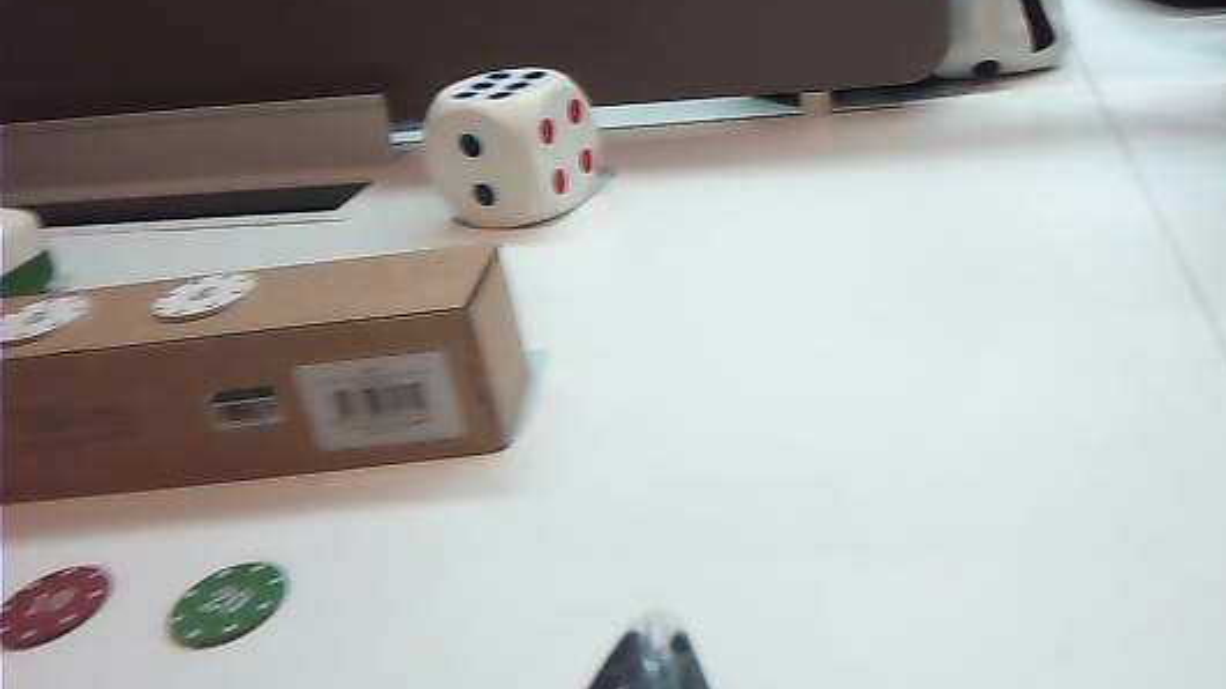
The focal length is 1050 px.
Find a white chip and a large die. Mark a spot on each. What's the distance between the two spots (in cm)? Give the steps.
White chip: at (202, 297), depth: about 44.3 cm
Large die: at (512, 142), depth: about 62.7 cm
Offset in the image plane: about 11.8 cm
Depth offset = 62.7 - 44.3 = 18.4 cm
Straight-line distance = sqrt(offset in the image plane^2 + depth offset^2) = sqrt(11.8^2 + 18.4^2) = 21.9 cm
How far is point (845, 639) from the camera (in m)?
0.322
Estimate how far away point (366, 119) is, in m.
0.793
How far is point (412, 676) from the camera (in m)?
0.329
